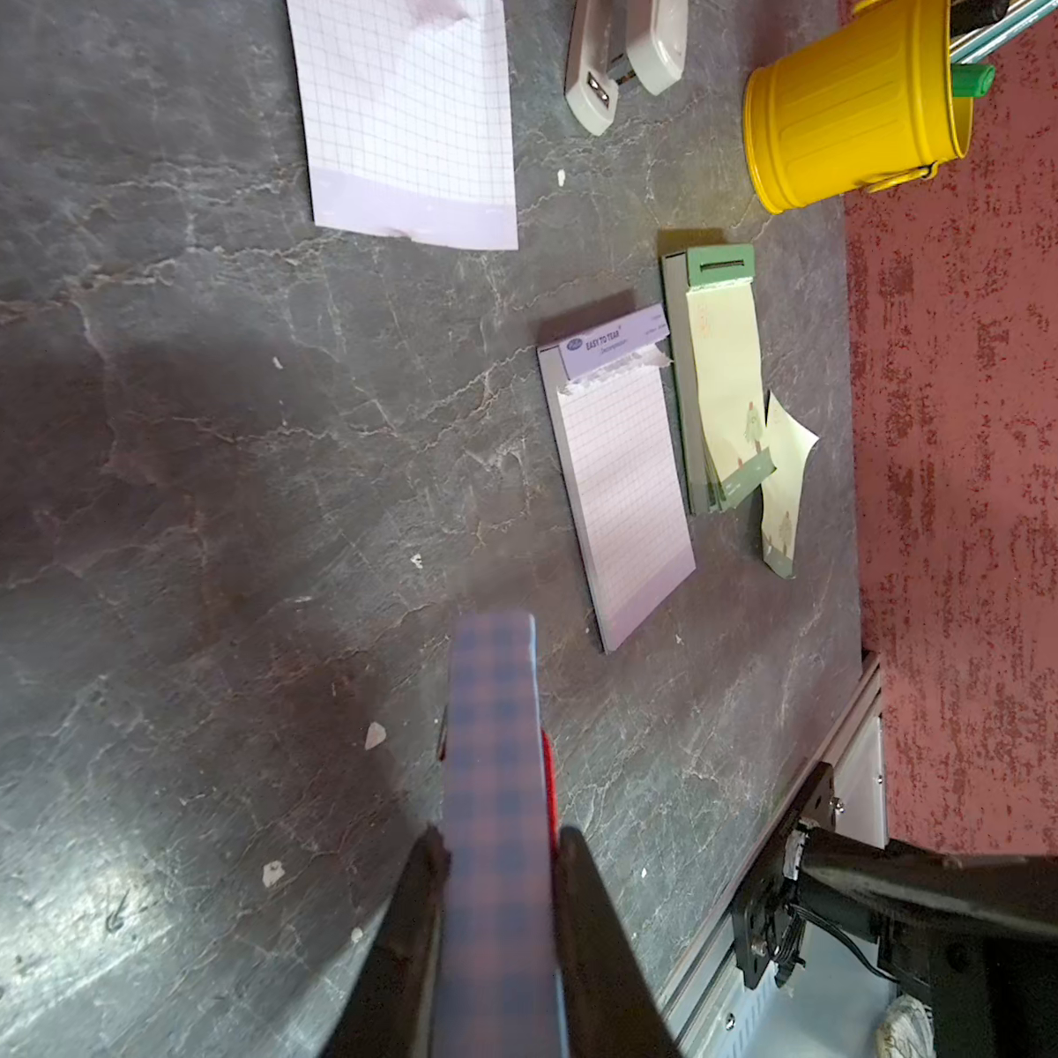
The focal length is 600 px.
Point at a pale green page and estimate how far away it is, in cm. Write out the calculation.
Position in the image: (788, 438)
Edges: (780, 575), (793, 418)
Span in the image = sqrt((793 - 780)^2 + (575 - 418)^2) = 158 px
Actual span ≈ 12.1 cm
Depth = focal length * actual span / span in the image = 600 * 12.1 / 158 = 45.9 cm
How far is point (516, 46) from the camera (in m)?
0.253
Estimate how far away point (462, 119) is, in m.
0.225
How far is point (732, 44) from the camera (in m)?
0.401
